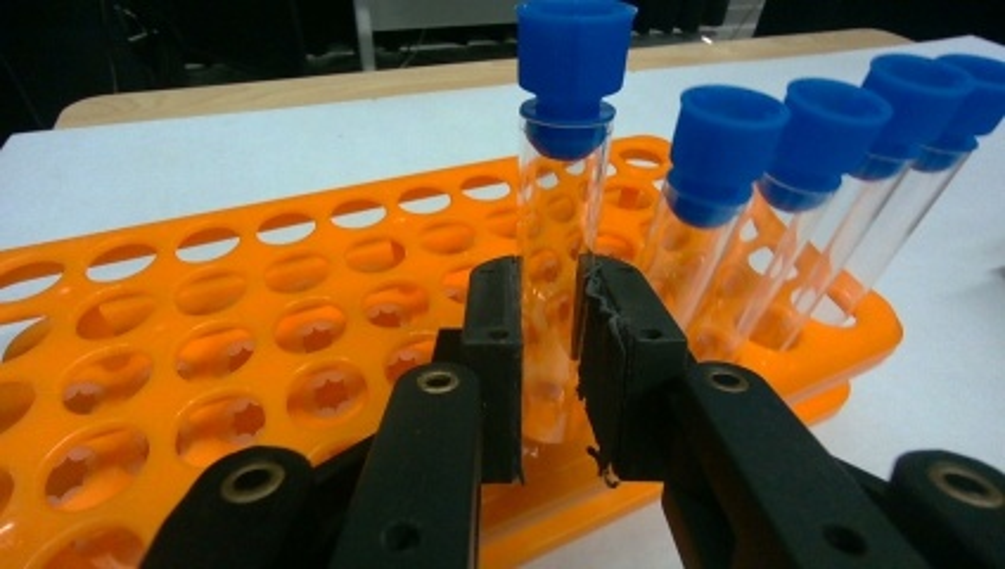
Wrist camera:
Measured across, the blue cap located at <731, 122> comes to 1.4 centimetres.
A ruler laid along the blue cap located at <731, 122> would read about 2.2 centimetres.
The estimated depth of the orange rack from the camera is 13.1 centimetres.
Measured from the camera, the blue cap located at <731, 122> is 7.4 centimetres away.
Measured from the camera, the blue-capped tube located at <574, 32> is 6.0 centimetres away.
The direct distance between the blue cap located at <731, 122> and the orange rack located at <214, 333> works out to 12.6 centimetres.
